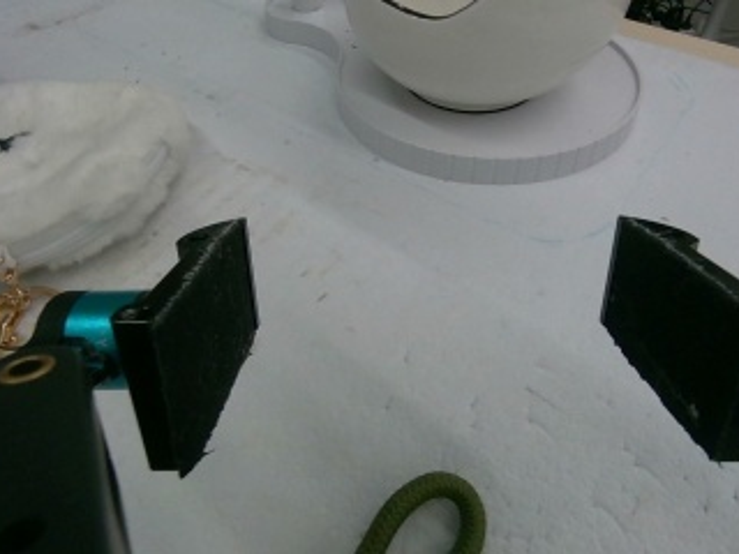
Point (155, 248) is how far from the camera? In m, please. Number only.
0.221
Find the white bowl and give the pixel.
(479, 47)
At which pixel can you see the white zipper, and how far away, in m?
not in view
